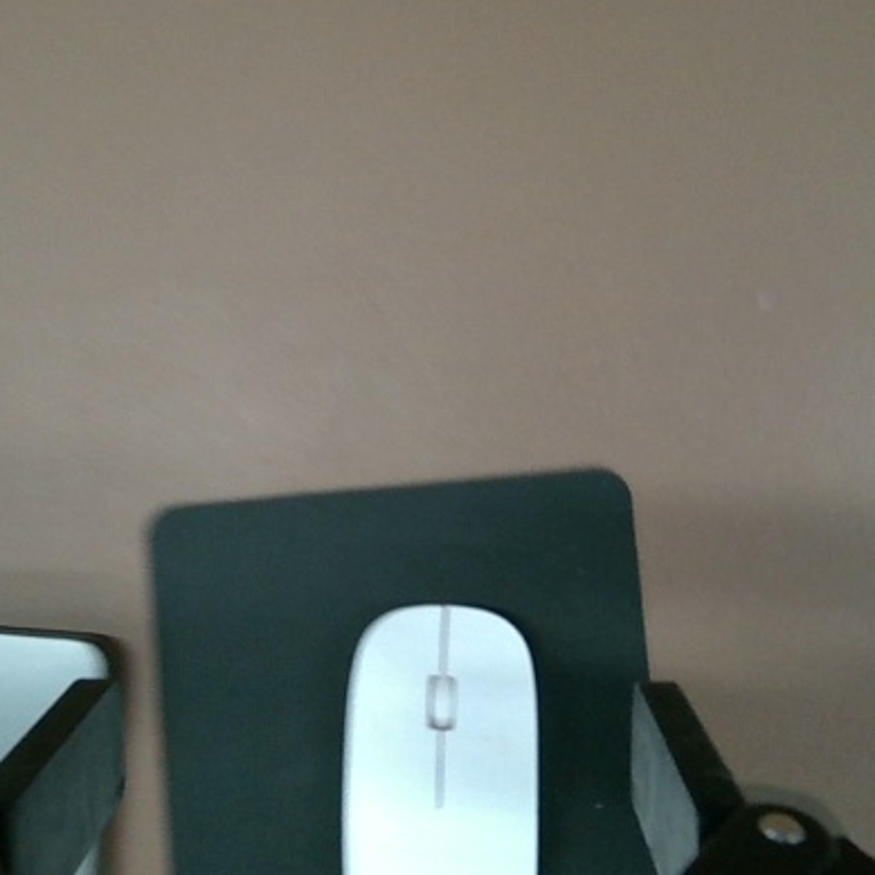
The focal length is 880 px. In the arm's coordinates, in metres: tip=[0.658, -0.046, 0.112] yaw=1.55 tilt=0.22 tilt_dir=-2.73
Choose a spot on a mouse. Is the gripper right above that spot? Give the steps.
Mouse: at (441, 716)
Where the gripper would land: (431, 642)
Gap right in the image ≈ 0.002 m
Gap up in the image ≈ -0.022 m
Image right, in the arm's axes = (cos(yaw), sin(yaw)) = (cos(1.55), sin(1.55)) = (0.021, 1.000)
Image up, in the arm's axes = (-sin(yaw), cos(yaw)) = (-1.000, 0.021)
Move = gap right · image right + gap up · image up = 0.002 · (0.021, 1.000) + (-0.022) · (-1.000, 0.021) = (0.022, 0.002) m
Goal = tip + move = (0.658, -0.046) + (0.022, 0.002) = (0.680, -0.044) m
Length of the move = √(0.022² + 0.002²) = 0.022 m
Lined up (within 0.02 m)? 0.022 ≥ 0.02, so no
